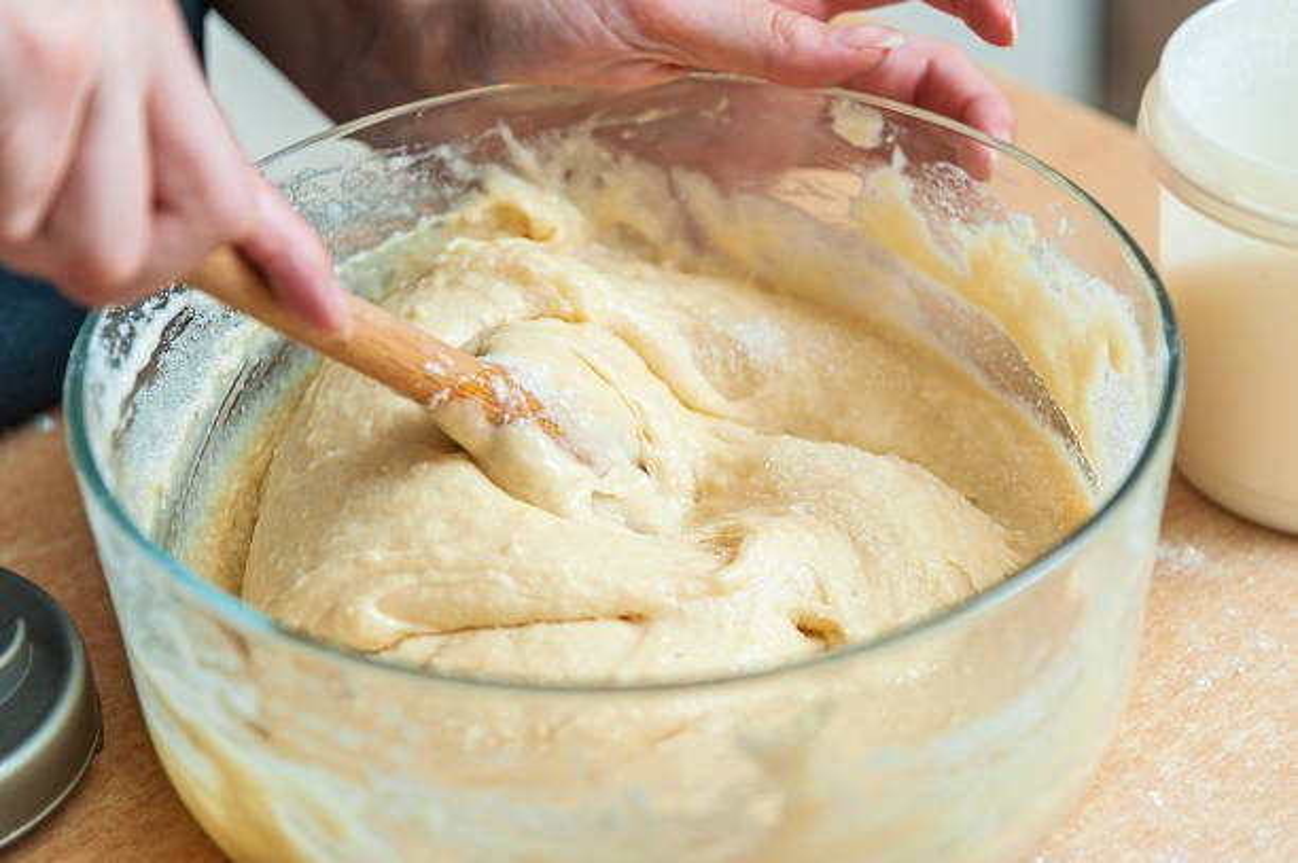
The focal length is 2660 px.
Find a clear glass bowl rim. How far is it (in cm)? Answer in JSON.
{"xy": [683, 685], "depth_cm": 53.6}
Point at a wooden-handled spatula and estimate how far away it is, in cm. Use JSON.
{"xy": [380, 348], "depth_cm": 64.9}
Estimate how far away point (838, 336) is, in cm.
77.6
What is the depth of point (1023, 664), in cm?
58.5
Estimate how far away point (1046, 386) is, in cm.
74.3
